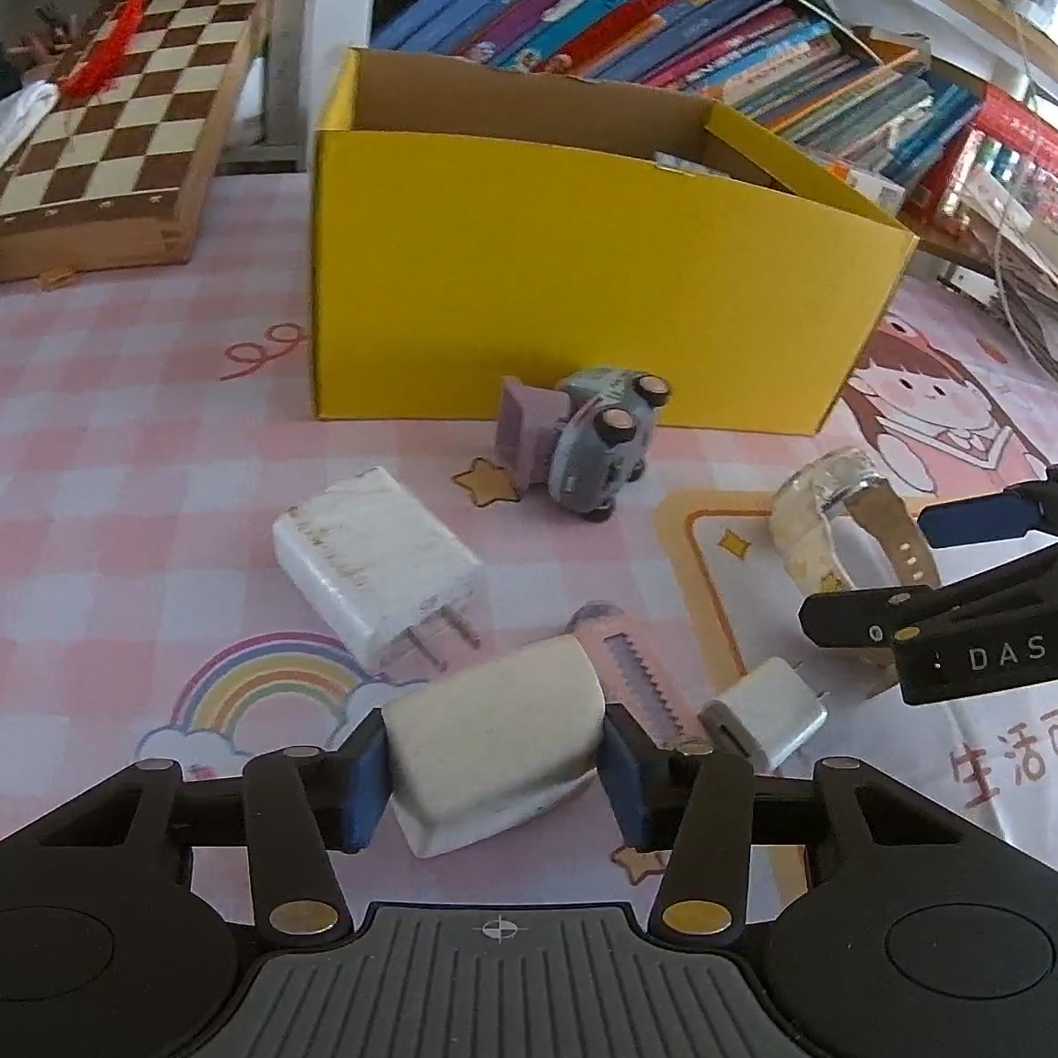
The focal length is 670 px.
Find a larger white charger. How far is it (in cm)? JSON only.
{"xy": [379, 562], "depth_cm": 18.4}
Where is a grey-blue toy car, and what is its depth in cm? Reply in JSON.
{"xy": [600, 445], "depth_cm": 21.7}
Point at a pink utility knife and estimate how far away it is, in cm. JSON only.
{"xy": [632, 658], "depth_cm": 19.1}
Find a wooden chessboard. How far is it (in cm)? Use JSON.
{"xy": [113, 126], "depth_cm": 29.2}
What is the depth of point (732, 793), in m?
0.086
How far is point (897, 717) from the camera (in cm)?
20.8
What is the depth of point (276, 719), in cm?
17.7
